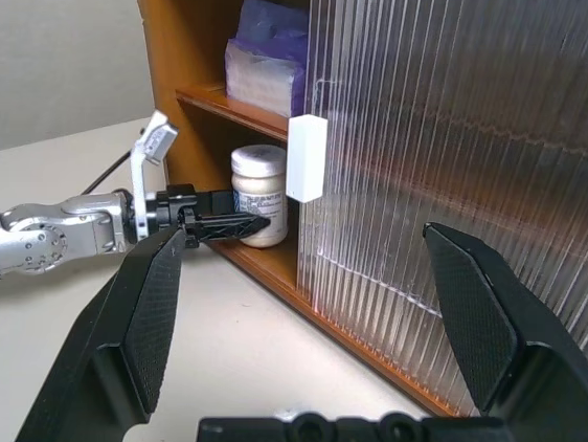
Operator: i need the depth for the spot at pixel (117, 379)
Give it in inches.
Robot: The depth is 2.7 in.
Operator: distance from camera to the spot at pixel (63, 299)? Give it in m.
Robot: The spot at pixel (63, 299) sits about 0.339 m away.
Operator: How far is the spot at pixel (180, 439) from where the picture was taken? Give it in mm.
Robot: Its depth is about 248 mm.
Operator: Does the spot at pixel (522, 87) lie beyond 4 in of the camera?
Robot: yes
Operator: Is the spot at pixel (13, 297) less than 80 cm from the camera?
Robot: yes
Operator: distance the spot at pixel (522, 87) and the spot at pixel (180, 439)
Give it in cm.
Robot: roughly 25.8 cm
